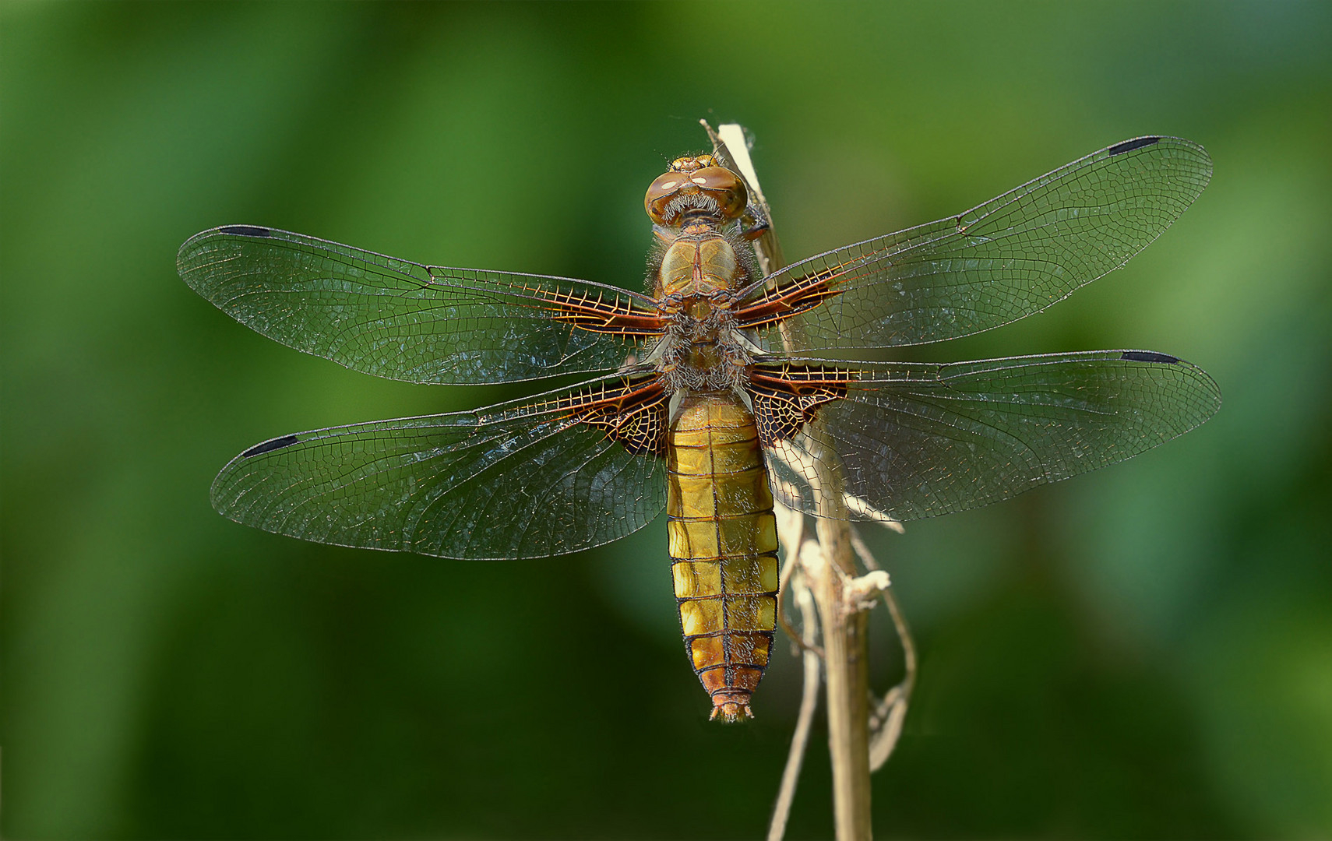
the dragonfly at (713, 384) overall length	7.2 cm
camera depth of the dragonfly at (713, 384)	7.3 cm
